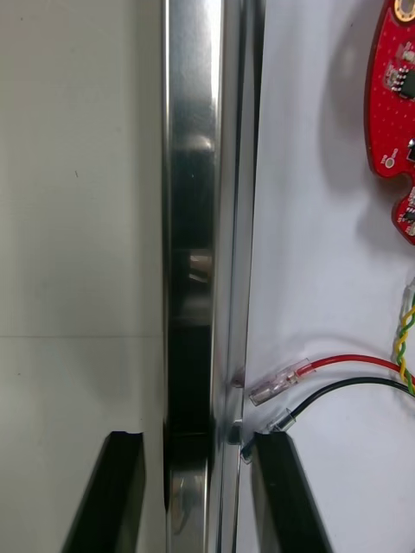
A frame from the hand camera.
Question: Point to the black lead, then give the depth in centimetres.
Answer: 345,383, 11.1 centimeters

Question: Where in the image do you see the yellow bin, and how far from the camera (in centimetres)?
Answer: I can't spot any yellow bin.

